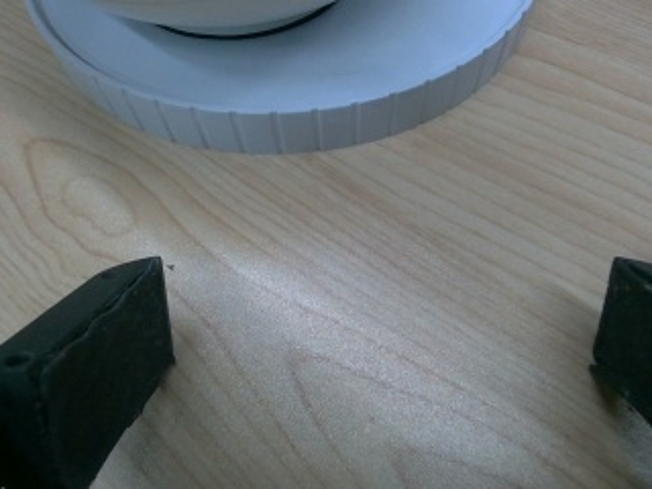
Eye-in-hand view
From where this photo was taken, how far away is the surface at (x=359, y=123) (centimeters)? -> 11.5
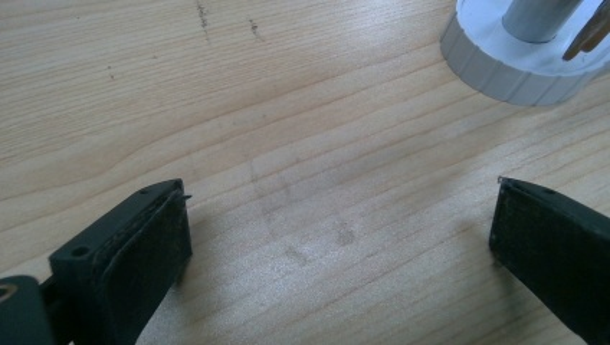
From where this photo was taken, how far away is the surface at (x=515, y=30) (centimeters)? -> 11.7
